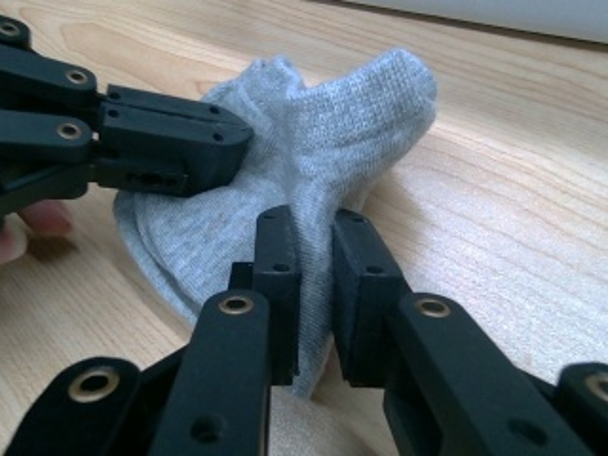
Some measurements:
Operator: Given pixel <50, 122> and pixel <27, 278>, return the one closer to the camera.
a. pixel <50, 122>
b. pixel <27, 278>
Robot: a.
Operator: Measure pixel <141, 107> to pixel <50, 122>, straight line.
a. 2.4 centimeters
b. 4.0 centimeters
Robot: a.
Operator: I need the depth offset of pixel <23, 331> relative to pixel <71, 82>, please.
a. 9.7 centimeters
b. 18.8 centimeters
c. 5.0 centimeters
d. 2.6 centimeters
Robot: d.
